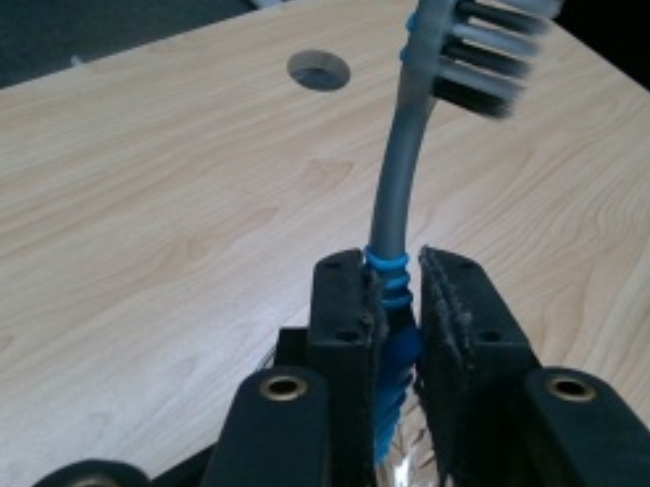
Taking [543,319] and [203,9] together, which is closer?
[543,319]

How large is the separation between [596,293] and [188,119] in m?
0.294

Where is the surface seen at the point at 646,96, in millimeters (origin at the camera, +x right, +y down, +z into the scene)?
(282, -129, 497)

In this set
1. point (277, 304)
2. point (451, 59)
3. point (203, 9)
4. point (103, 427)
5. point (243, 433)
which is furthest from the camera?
point (203, 9)

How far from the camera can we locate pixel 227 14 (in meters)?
1.533

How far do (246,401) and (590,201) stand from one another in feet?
1.311

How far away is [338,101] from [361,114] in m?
0.021

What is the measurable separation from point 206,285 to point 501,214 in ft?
0.665

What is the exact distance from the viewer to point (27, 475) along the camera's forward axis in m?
0.254

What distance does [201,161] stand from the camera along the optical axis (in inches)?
14.83

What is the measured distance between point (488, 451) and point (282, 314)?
0.245 meters

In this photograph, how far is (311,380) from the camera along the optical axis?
0.240 feet

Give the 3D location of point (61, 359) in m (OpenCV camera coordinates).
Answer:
(-0.132, 0.058, 0.287)

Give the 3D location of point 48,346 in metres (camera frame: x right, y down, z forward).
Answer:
(-0.140, 0.052, 0.290)

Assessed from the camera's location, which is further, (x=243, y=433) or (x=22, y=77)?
(x=22, y=77)

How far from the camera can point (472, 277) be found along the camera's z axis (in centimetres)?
9.8

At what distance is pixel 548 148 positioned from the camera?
1.429 ft

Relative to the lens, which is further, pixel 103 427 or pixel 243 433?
pixel 103 427

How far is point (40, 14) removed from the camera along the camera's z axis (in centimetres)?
141.8

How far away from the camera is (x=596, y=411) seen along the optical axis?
2.59 inches

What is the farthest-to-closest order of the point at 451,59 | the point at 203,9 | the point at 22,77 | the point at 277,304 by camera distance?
the point at 203,9 → the point at 22,77 → the point at 277,304 → the point at 451,59

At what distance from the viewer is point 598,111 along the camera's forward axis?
474mm

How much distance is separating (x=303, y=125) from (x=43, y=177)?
0.567 ft
